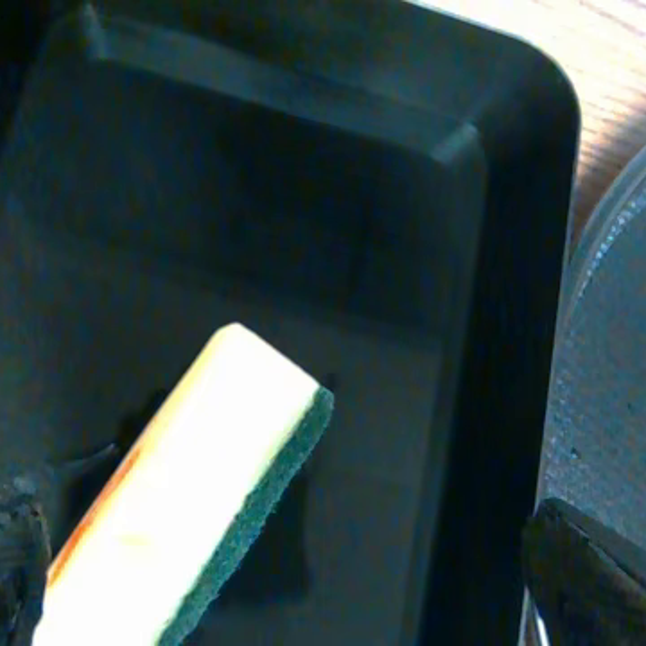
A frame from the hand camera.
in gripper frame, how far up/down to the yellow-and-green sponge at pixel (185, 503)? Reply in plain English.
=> The up/down offset of the yellow-and-green sponge at pixel (185, 503) from the tool axis, in the gripper frame, is 0.9 inches down.
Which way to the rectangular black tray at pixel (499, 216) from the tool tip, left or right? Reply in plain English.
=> For the rectangular black tray at pixel (499, 216), it's right.
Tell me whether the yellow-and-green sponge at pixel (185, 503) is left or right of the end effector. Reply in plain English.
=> That's left.
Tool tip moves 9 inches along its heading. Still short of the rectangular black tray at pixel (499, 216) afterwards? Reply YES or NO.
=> NO
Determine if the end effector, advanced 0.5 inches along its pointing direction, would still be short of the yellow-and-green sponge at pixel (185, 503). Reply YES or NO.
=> YES
